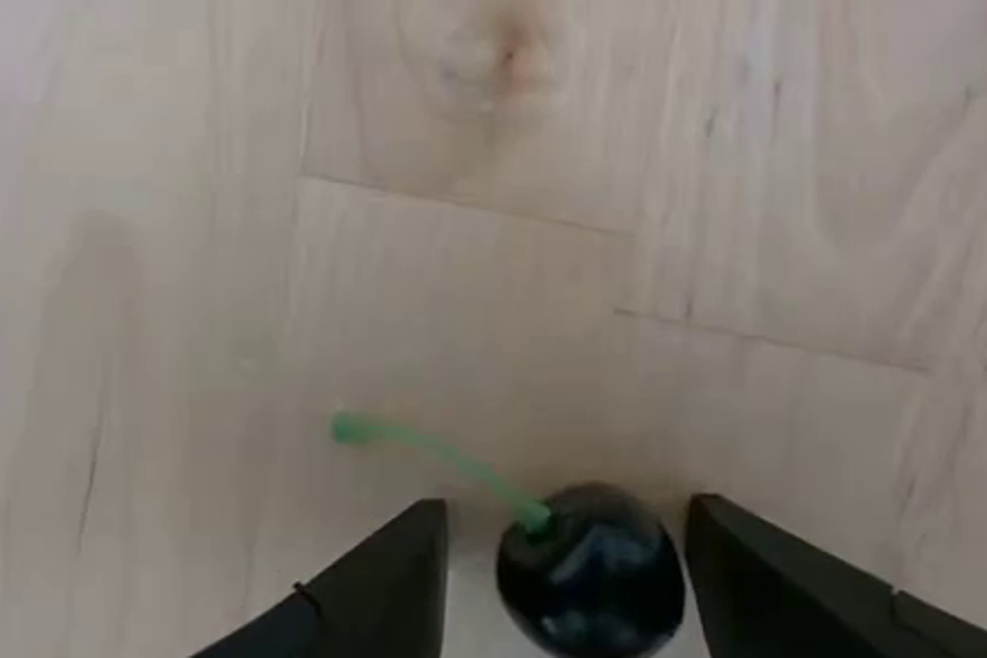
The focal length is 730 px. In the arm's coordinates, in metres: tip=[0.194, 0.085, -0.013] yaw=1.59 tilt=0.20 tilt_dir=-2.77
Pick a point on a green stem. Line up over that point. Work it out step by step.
Green stem: at (483, 474)
Where the gripper would land: (568, 526)
Gap right in the picture ~ -0.013 m
Gap up in the picture ~ 0.008 m
Picture right, in the arm's axes = (cos(yaw), sin(yaw)) = (cos(1.59), sin(1.59)) = (-0.019, 1.000)
Picture up, in the arm's axes = (-sin(yaw), cos(yaw)) = (-1.000, -0.019)
Move = gap right * picture right + gap up * picture up = -0.013 * (-0.019, 1.000) + 0.008 * (-1.000, -0.019) = (-0.008, -0.013) m
Target = tip + move = (0.194, 0.085) + (-0.008, -0.013) = (0.186, 0.072) m
Length of the move = sqrt((-0.008)**2 + (-0.013)**2) = 0.015 m
Lined up already (within 0.02 m)? 0.015 < 0.02, so yes
